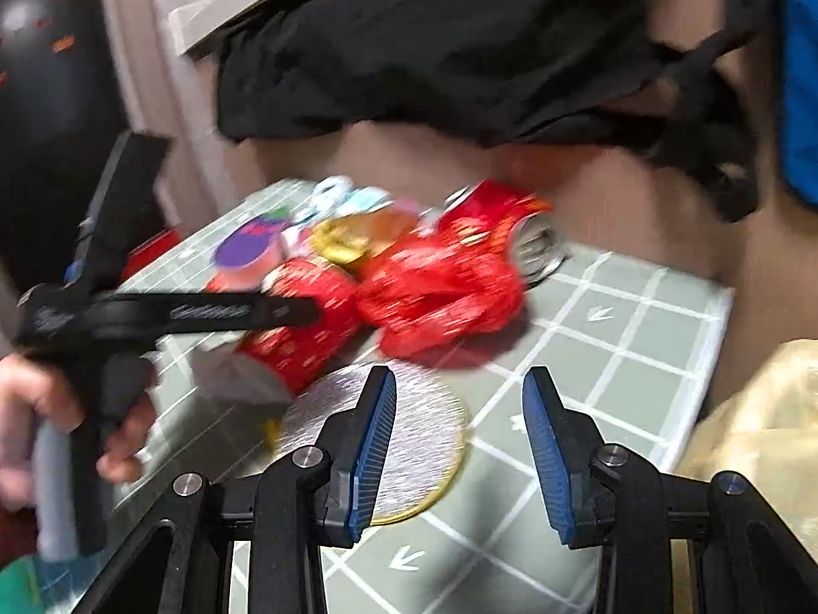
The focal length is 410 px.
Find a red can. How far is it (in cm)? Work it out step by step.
Location: (492, 213)
Edge pixels: (453, 194), (563, 258)
Size in the image = sqrt((563 - 453)^2 + (258 - 194)^2) = 127 px
Real size ≈ 10.5 cm
Depth = focal length * real size / size in the image = 410 * 10.5 / 127 = 33.9 cm
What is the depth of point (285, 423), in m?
0.22
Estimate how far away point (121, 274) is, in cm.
13.6
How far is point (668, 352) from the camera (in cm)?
23.5
